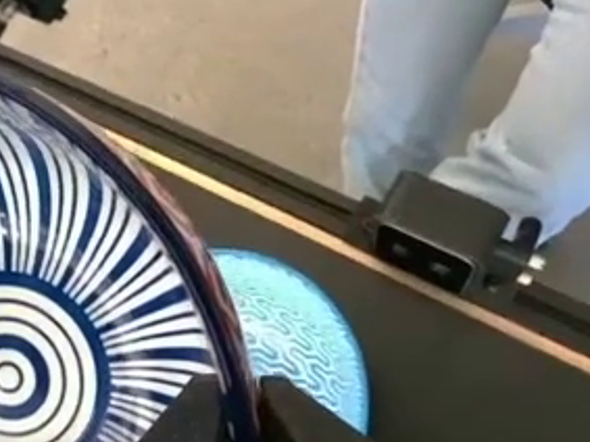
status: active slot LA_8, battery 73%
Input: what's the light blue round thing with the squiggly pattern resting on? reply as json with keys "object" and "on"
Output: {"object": "light blue round thing", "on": "dark tabletop"}
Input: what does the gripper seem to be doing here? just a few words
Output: handling patterned dishes
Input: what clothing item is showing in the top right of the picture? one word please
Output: jeans
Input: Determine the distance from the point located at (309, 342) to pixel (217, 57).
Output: 109.4 cm
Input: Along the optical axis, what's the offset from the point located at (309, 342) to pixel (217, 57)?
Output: 102.3 cm
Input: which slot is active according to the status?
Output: slot LA_8
